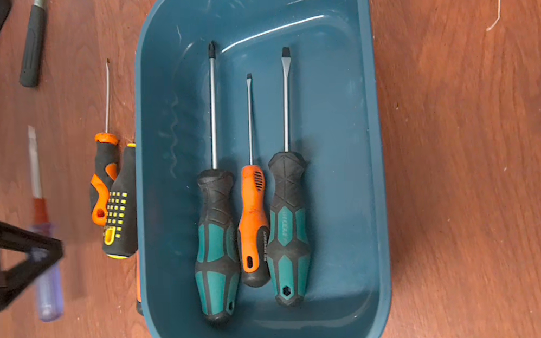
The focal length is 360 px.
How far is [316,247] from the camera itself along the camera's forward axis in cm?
25.5

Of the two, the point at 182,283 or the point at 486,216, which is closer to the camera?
the point at 486,216

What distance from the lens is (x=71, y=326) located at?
1.172 ft

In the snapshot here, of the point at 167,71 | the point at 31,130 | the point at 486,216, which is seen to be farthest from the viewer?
the point at 31,130

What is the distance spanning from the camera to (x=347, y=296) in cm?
23.8

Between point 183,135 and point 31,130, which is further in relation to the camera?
point 31,130

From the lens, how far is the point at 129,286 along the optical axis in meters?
0.33

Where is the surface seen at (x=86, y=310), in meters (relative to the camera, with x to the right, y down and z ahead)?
(-0.177, 0.129, 0.352)

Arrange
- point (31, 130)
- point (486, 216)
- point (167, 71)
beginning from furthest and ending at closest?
point (31, 130), point (167, 71), point (486, 216)

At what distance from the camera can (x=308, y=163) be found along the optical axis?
270 millimetres

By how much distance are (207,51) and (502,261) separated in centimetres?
25.9

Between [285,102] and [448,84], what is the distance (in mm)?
113

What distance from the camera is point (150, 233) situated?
255 mm

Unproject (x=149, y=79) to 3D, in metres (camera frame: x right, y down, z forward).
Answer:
(-0.085, -0.056, 0.278)

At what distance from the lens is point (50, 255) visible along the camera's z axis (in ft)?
1.05

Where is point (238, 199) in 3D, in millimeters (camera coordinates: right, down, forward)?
(-24, 24, 287)

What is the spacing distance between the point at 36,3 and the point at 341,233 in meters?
0.41

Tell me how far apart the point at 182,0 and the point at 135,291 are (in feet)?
0.74

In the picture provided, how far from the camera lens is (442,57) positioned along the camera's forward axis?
0.808 ft

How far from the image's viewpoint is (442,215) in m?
0.23

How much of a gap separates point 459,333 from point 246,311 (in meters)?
0.15

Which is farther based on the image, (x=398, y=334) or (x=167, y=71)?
(x=167, y=71)

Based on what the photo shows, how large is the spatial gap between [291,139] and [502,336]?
18.6 centimetres
